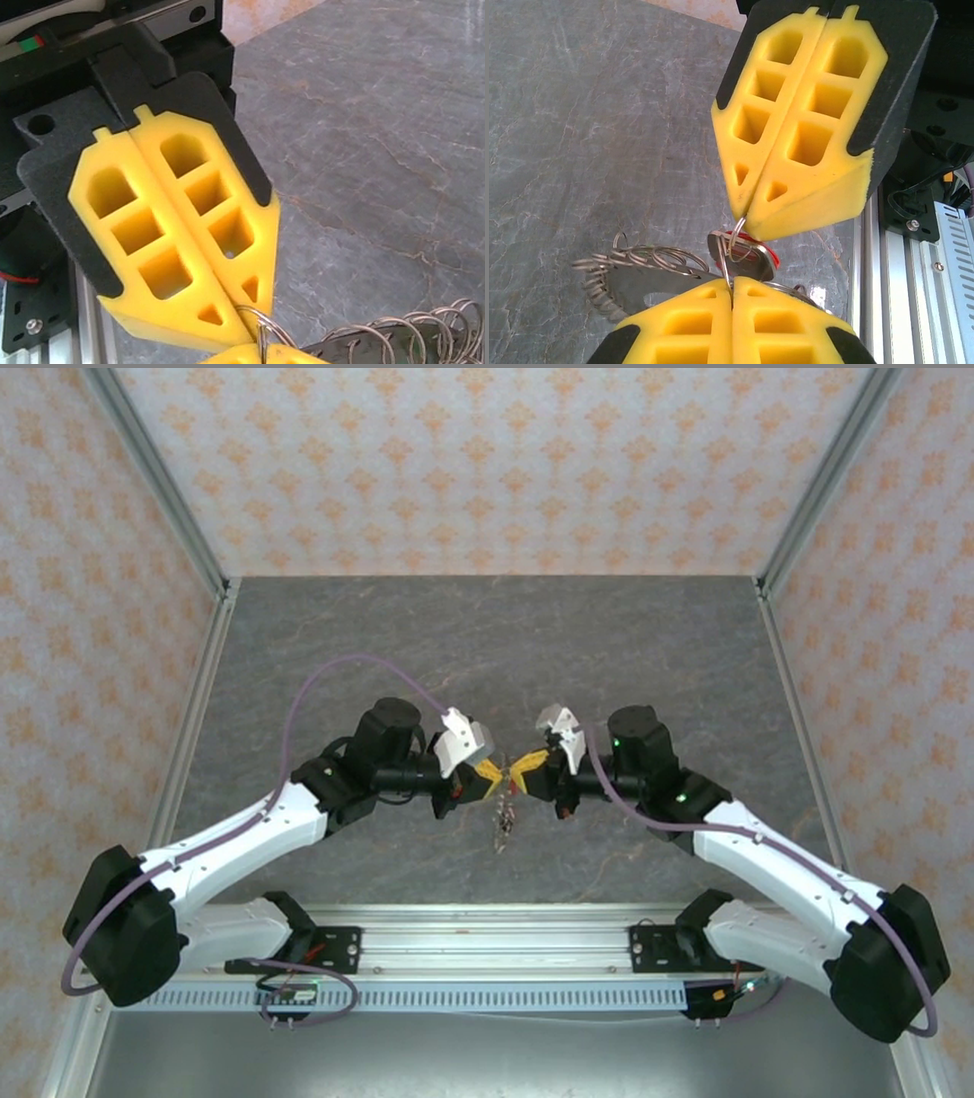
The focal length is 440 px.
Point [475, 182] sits 34.4 centimeters from the camera.
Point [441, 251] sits 31.3 centimeters from the camera.
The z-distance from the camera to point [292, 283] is 34.0 centimeters.
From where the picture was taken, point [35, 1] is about 11.0 centimeters away.
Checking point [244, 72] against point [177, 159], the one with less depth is point [177, 159].
